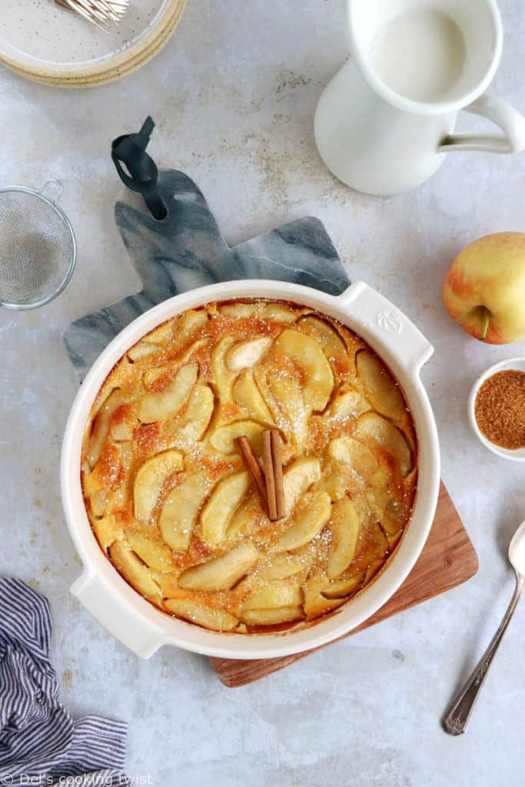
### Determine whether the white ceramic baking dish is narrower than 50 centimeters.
Yes

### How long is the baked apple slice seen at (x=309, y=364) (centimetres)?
close to 6.6 centimeters

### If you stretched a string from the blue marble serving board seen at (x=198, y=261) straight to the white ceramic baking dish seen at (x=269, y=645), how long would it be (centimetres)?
approx 31.2 centimeters

